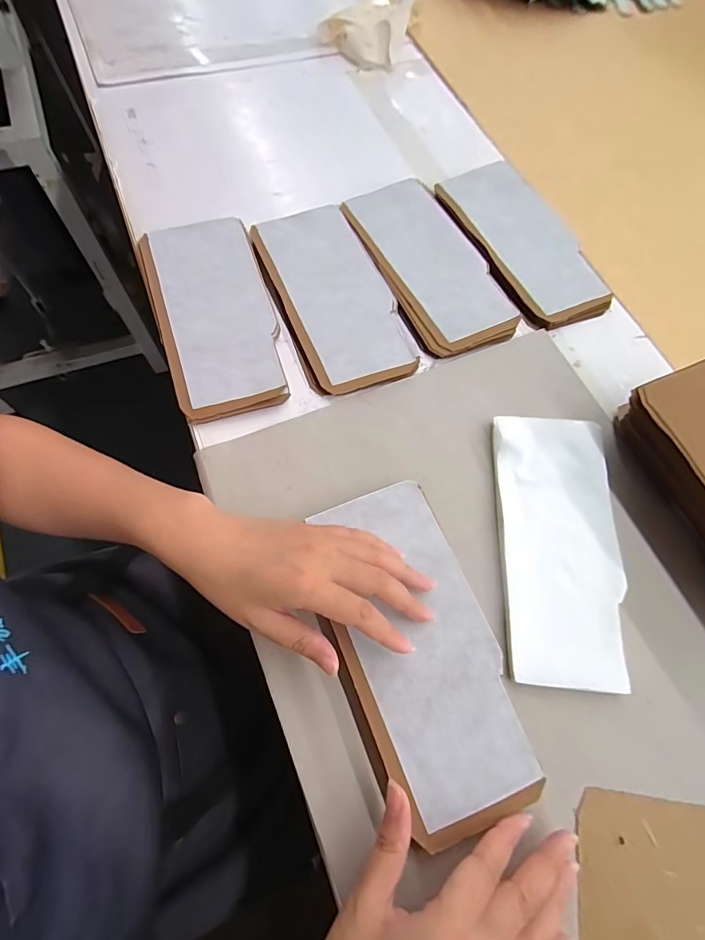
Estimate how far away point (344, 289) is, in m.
0.438
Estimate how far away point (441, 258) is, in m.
0.461
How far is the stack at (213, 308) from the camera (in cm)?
42.1
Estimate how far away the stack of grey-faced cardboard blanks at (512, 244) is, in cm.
49.1
